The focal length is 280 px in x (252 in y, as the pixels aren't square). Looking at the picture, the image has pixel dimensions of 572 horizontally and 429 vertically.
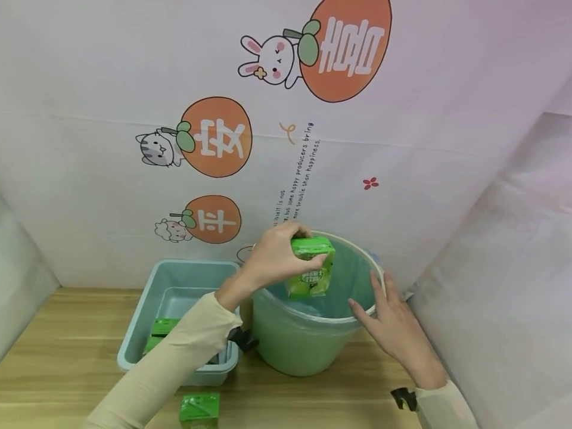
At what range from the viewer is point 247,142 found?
48.8cm

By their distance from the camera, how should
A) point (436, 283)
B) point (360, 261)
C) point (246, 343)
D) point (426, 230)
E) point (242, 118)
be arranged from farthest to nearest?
point (436, 283) > point (426, 230) > point (360, 261) > point (242, 118) > point (246, 343)

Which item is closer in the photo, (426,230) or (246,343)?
(246,343)

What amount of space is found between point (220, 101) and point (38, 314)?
0.719 meters

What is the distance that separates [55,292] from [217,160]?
25.21 inches

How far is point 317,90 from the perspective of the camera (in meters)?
0.448

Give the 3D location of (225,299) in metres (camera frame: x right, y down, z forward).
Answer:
(-0.078, 0.121, 0.356)

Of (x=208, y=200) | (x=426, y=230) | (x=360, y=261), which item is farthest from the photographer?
(x=426, y=230)

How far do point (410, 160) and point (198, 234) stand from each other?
48.3cm

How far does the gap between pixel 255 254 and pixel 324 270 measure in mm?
118

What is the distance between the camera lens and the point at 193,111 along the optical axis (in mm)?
449

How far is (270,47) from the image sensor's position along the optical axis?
0.401 m

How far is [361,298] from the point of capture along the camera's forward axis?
2.087ft

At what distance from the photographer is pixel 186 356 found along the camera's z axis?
33.2cm

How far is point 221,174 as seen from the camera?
529mm

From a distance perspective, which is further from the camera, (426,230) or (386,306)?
(426,230)

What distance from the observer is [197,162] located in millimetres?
509

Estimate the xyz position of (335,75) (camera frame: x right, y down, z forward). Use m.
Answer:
(0.074, -0.235, 0.438)

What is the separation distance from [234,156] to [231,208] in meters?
0.134

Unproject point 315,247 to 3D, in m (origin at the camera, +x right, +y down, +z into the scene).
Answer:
(0.043, 0.054, 0.422)

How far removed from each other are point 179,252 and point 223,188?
24.5 centimetres

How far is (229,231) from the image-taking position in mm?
638

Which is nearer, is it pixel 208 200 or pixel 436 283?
pixel 208 200
